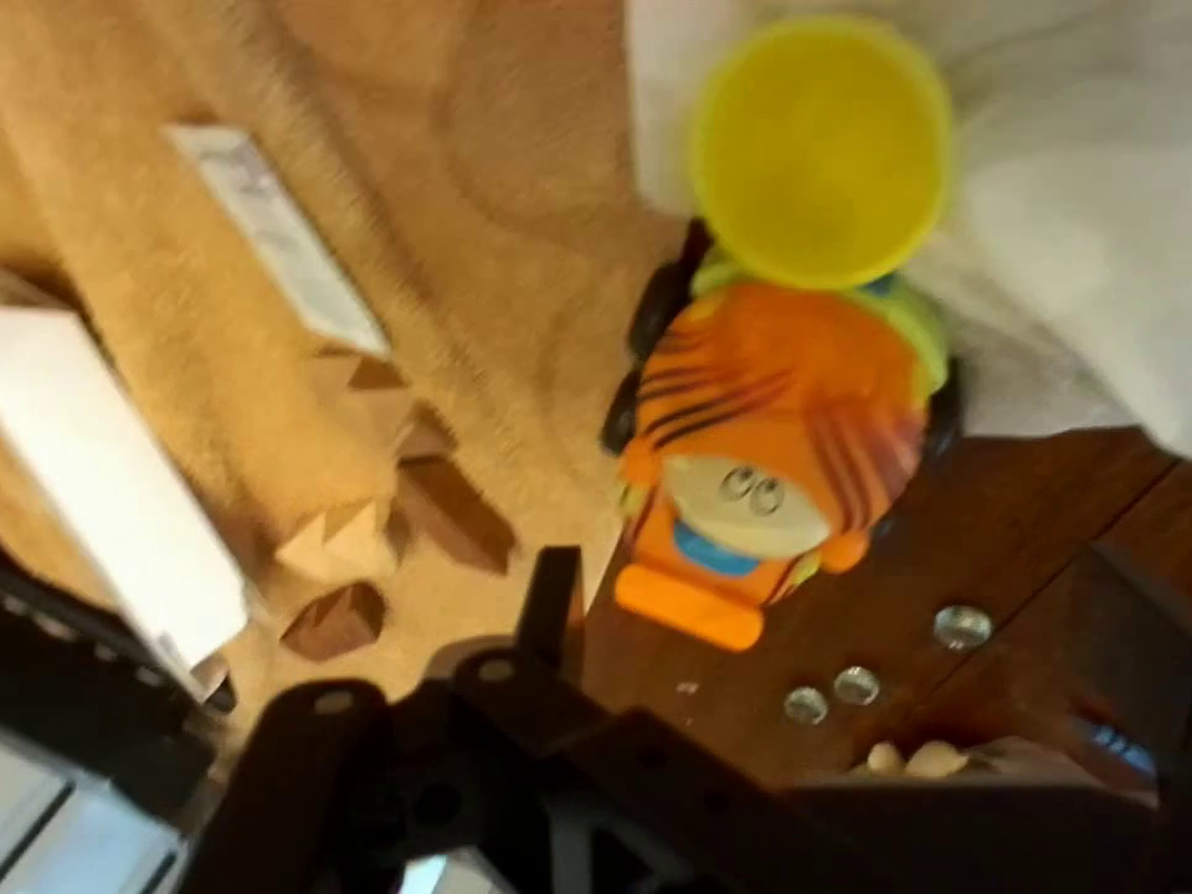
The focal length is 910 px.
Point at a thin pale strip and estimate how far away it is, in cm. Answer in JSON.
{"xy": [282, 237], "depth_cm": 32.3}
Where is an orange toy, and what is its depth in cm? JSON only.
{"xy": [779, 422], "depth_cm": 23.8}
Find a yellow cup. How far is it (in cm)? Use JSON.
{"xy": [822, 149], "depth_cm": 21.8}
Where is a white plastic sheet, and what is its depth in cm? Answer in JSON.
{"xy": [1101, 248], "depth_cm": 20.5}
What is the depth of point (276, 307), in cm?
36.0
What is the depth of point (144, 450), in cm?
42.6
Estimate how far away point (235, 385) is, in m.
0.390
